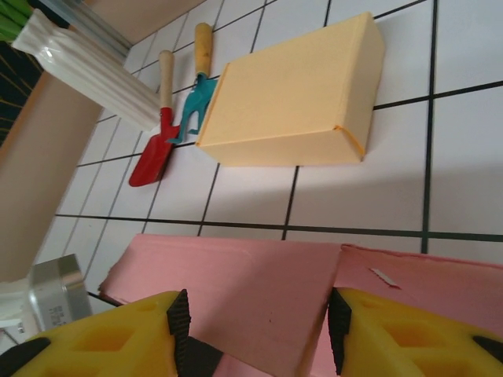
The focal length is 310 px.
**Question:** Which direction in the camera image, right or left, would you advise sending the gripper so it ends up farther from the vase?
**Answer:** right

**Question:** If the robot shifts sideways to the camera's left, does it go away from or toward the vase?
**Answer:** toward

